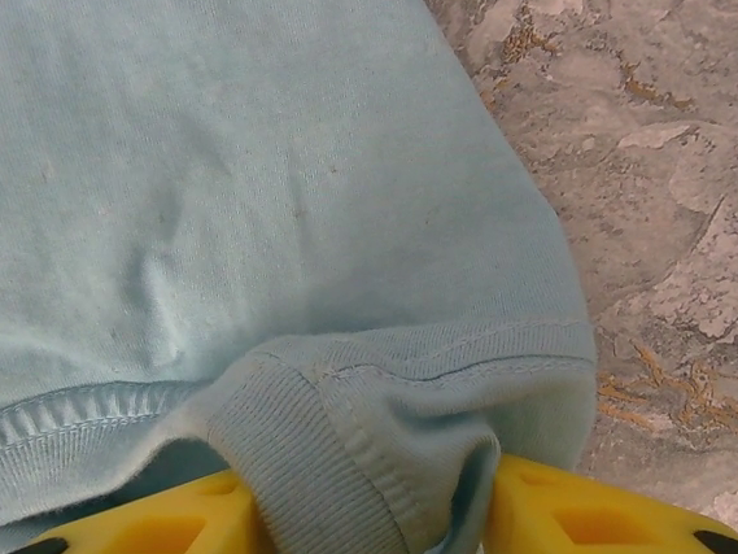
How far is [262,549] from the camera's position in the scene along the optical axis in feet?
0.256

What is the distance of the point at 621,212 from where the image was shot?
0.117 meters

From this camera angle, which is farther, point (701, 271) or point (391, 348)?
point (701, 271)

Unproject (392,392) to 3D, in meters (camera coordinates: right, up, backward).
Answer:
(0.004, -0.019, -0.082)

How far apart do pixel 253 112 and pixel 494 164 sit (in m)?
0.061

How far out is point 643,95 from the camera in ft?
0.377

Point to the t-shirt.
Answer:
(217,173)

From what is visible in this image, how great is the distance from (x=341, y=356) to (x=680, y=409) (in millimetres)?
86

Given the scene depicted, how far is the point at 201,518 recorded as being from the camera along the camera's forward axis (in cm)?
7.0

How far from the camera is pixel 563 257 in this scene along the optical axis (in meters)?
0.111

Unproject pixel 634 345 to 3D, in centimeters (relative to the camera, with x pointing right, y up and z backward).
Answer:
(6.3, -1.6, -11.9)

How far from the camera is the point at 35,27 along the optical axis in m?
0.140

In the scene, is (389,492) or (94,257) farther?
(94,257)

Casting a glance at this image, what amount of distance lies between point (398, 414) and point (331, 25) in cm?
9.4

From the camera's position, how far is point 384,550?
76mm

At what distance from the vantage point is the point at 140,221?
0.136 meters

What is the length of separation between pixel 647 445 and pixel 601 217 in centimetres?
5.6

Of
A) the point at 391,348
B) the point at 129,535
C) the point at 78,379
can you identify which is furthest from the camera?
the point at 78,379
